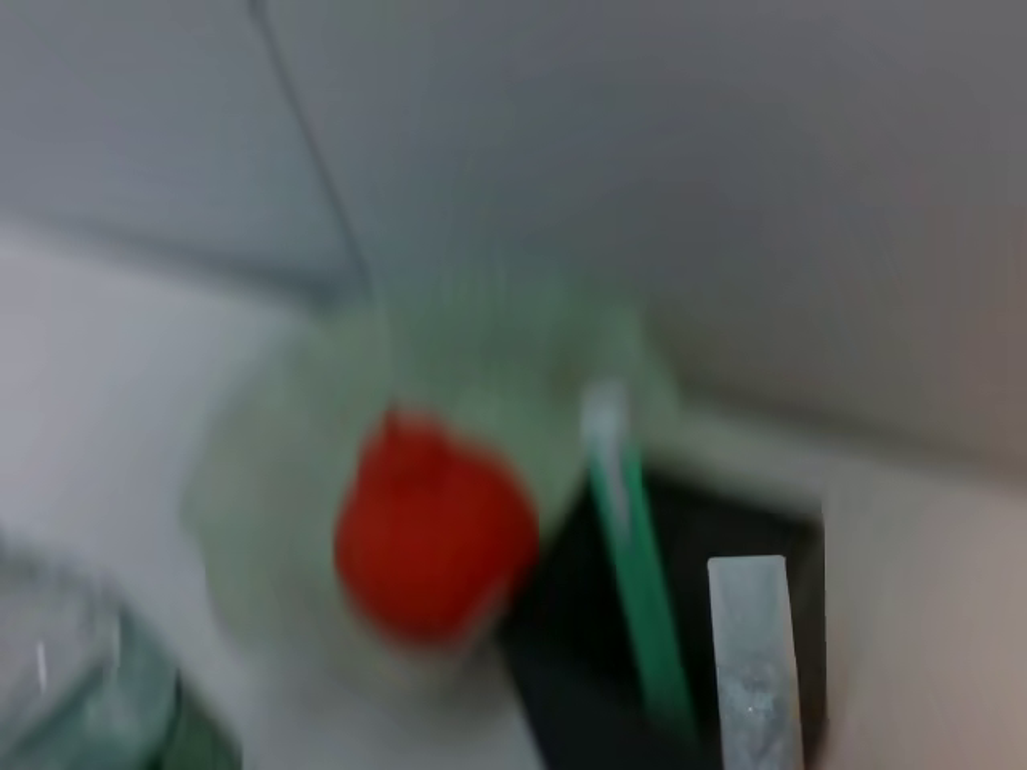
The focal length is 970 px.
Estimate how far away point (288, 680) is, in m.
0.41
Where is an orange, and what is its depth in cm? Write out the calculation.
Position in the image: (432, 531)
Edge pixels: (379, 631), (479, 448)
Size in the image = sqrt((479 - 379)^2 + (631 - 448)^2) = 209 px
Physical size: about 8.1 cm
Distance = focal length * physical size / size in the image = 970 * 8.1 / 209 = 37.6 cm
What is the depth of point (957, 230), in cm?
35.9
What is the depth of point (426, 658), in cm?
36.6
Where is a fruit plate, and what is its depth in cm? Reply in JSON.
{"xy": [259, 466], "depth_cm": 44.3}
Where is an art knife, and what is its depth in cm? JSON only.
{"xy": [639, 575], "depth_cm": 30.0}
